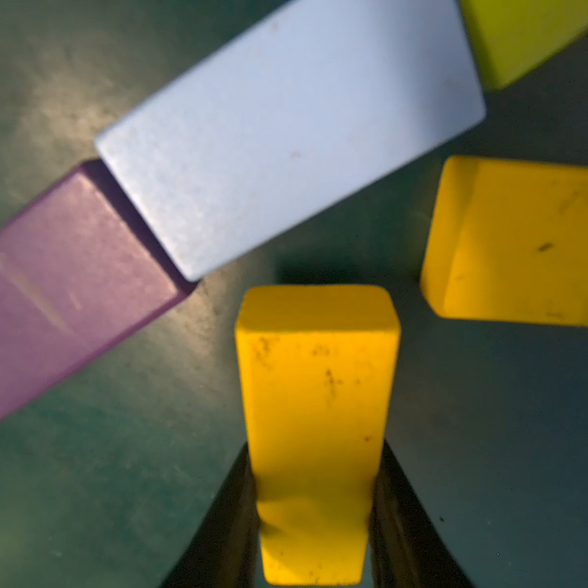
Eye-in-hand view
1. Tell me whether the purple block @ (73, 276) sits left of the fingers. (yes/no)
Yes
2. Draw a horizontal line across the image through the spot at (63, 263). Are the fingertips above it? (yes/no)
No
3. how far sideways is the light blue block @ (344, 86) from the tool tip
Right by 0.006 m
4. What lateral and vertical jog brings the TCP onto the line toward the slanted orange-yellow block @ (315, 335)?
Right by 0.001 m, then up by 0.054 m
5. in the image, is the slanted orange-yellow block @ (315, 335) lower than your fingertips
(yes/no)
No
